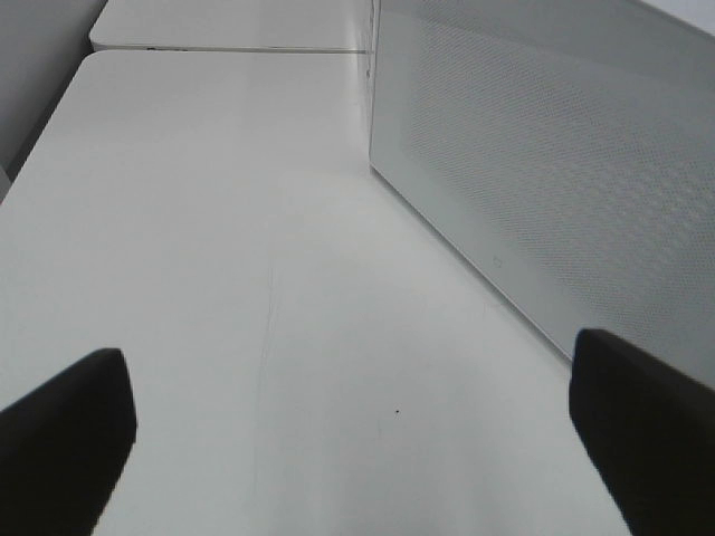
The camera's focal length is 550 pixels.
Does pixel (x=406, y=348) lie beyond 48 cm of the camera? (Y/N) N
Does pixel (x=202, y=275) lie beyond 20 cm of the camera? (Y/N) Y
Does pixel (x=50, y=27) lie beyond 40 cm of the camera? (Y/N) Y
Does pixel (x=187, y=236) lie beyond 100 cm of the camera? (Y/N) N
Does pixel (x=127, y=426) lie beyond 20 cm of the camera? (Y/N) N
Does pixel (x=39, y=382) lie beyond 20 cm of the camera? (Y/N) Y
